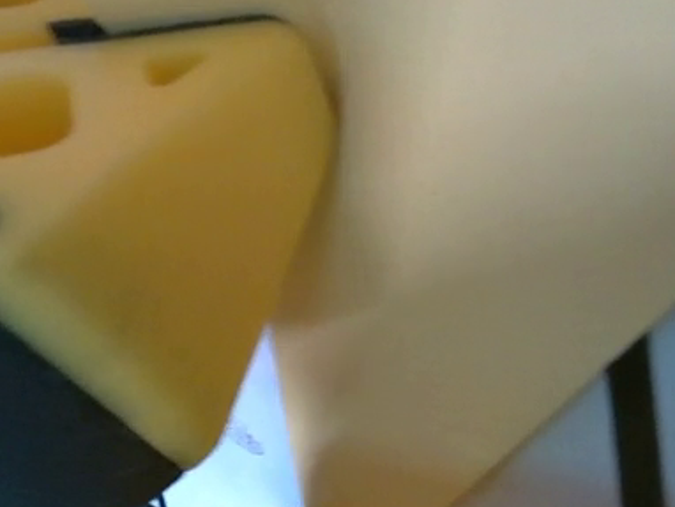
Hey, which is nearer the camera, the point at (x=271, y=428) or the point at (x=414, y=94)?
the point at (x=414, y=94)
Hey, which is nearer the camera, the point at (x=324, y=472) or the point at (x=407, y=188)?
the point at (x=407, y=188)
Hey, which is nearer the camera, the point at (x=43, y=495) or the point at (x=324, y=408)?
the point at (x=43, y=495)
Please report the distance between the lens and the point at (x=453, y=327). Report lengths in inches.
2.8 inches
